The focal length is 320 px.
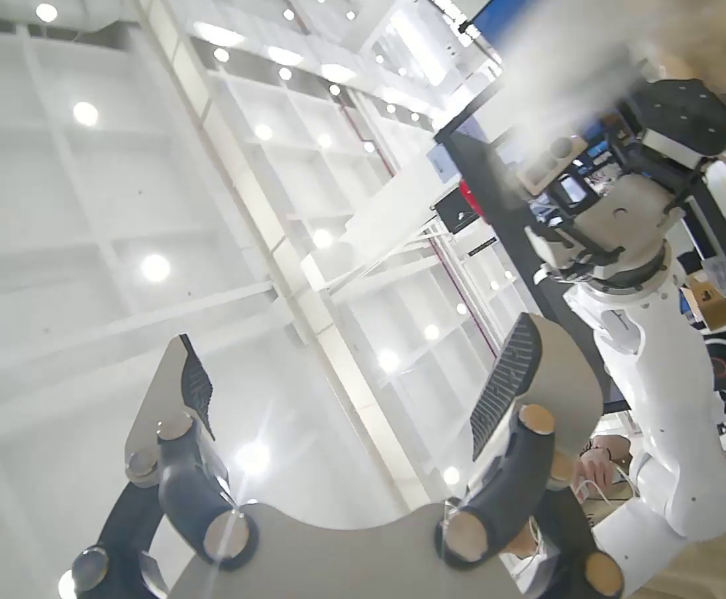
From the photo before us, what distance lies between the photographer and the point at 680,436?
13.37 inches

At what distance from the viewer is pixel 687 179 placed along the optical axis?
0.200 metres

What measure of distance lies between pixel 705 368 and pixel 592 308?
118 millimetres

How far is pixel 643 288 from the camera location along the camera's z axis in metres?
0.286

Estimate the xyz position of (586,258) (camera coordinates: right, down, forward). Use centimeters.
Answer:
(17.0, -2.9, 24.4)

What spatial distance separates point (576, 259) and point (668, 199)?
7.2 cm

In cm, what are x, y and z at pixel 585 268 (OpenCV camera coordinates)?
(17.6, -2.3, 25.3)

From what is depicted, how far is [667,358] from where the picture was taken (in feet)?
1.028

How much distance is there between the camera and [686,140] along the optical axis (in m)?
0.191

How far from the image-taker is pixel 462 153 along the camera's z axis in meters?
0.820

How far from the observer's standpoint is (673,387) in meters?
0.320

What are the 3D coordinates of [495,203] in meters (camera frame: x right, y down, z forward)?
(0.329, -0.233, 0.809)

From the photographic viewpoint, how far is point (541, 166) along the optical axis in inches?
11.53

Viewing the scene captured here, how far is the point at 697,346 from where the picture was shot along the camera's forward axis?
0.305 metres
